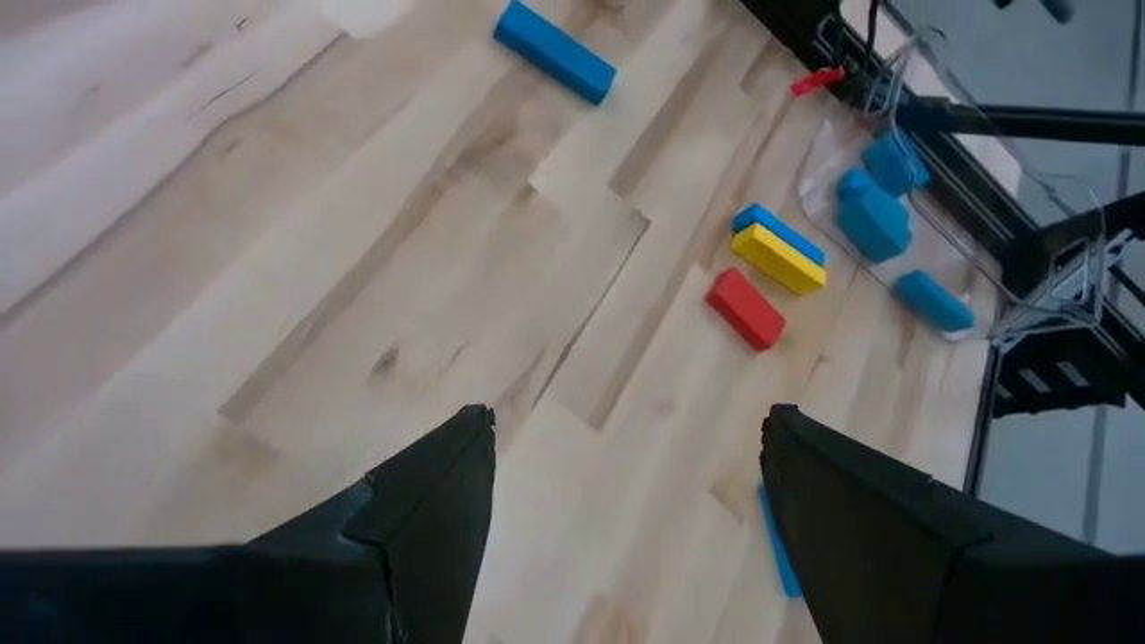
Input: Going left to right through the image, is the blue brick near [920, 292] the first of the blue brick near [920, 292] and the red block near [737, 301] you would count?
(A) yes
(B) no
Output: B
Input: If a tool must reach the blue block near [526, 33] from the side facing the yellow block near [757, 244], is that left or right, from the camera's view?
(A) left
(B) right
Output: B
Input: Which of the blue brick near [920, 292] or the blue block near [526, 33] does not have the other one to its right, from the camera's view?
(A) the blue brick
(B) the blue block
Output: A
